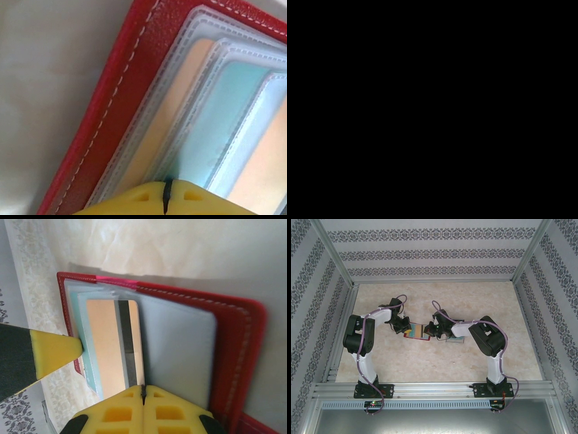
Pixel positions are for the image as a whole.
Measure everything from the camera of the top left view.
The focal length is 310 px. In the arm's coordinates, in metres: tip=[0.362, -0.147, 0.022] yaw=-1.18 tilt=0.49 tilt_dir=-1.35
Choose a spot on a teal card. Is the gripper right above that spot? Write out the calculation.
Teal card: at (230, 113)
Going straight down, the gripper lands at: (149, 172)
Gap right in the picture ≈ 0.022 m
Gap up in the picture ≈ 0.024 m
Picture right, in the arm's axes = (cos(yaw), sin(yaw)) = (cos(-1.18), sin(-1.18)) = (0.381, -0.925)
Picture up, in the arm's axes = (-sin(yaw), cos(yaw)) = (0.925, 0.381)
Move = gap right × picture right + gap up × picture up = 0.022 × (0.381, -0.925) + 0.024 × (0.925, 0.381) = (0.031, -0.011) m
New position = tip + move = (0.362, -0.147) + (0.031, -0.011) = (0.393, -0.158) m
Length of the move = √(0.031² + (-0.011)²) = 0.033 m
Lined up (within 0.02 m)? 0.033 ≥ 0.02, so no
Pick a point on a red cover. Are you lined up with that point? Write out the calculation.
Red cover: at (129, 82)
Going straight down, the gripper lands at: (149, 172)
Gap right in the picture ≈ -0.007 m
Gap up in the picture ≈ 0.040 m
Picture right, in the arm's axes = (cos(yaw), sin(yaw)) = (cos(-1.18), sin(-1.18)) = (0.381, -0.925)
Picture up, in the arm's axes = (-sin(yaw), cos(yaw)) = (0.925, 0.381)
Move = gap right × picture right + gap up × picture up = -0.007 × (0.381, -0.925) + 0.040 × (0.925, 0.381) = (0.034, 0.022) m
New position = tip + move = (0.362, -0.147) + (0.034, 0.022) = (0.396, -0.125) m
Length of the move = √(0.034² + 0.022²) = 0.040 m
Lined up (within 0.02 m)? 0.040 ≥ 0.02, so no
